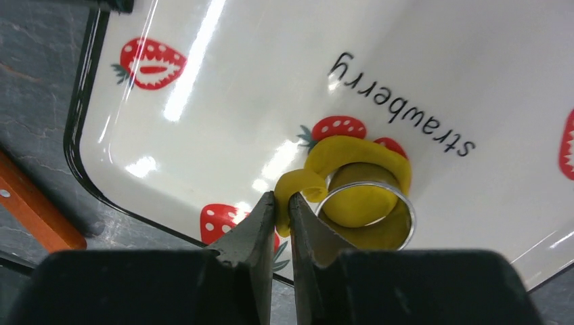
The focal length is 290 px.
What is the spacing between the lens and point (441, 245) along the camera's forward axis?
0.232 metres

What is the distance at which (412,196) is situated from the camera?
21.1cm

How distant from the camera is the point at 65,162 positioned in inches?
8.37

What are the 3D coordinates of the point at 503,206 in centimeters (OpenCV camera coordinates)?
(15.9, 3.1, 21.0)

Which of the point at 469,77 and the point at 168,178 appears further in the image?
the point at 168,178

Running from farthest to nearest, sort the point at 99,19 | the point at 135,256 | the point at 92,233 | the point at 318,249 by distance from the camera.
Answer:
1. the point at 92,233
2. the point at 99,19
3. the point at 318,249
4. the point at 135,256

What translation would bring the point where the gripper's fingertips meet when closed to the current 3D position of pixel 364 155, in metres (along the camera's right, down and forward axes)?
(0.052, -0.022, 0.037)

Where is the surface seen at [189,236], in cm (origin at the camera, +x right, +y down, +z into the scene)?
(-7.9, 6.0, 24.0)

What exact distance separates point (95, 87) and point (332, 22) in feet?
0.485

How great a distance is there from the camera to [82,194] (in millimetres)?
226

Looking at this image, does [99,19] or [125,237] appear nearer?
[99,19]

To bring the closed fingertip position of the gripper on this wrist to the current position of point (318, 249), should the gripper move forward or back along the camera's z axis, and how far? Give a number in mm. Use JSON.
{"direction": "back", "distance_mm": 73}

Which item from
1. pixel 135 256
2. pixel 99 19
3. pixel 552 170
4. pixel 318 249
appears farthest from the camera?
pixel 552 170

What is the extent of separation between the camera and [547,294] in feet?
0.843

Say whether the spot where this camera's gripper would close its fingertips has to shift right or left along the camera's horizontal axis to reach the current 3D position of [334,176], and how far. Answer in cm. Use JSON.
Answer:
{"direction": "right", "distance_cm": 3.3}

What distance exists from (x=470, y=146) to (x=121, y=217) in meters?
0.265

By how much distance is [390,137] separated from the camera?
0.621 feet

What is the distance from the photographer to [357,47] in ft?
0.537

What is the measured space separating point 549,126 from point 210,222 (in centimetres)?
23.9

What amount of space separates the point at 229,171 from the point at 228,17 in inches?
3.88

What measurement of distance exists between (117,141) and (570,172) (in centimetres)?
30.6

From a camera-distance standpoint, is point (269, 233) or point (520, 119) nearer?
point (269, 233)

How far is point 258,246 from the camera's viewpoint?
0.256 feet

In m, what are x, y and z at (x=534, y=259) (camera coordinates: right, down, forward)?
(0.200, 0.077, 0.233)

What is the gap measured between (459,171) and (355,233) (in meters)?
0.083

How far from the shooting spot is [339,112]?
7.20 inches

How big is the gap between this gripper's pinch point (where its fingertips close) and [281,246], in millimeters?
100
